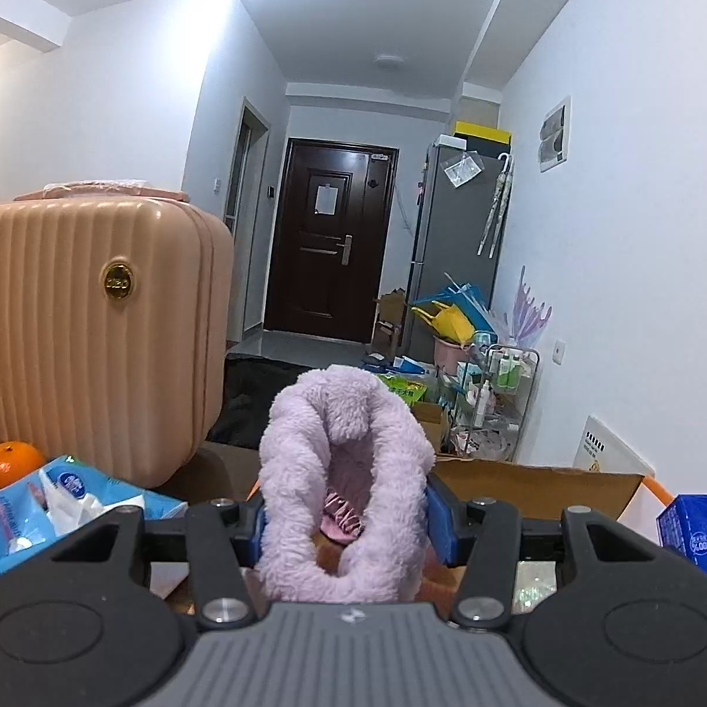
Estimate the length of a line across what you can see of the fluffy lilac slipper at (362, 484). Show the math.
True size ≈ 5.0 cm
Edges: (259, 481), (424, 487)
Apparent size = sqrt((424 - 259)^2 + (487 - 481)^2) = 165 px
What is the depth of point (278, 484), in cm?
11.9
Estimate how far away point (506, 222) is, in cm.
262.5
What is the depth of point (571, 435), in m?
1.432
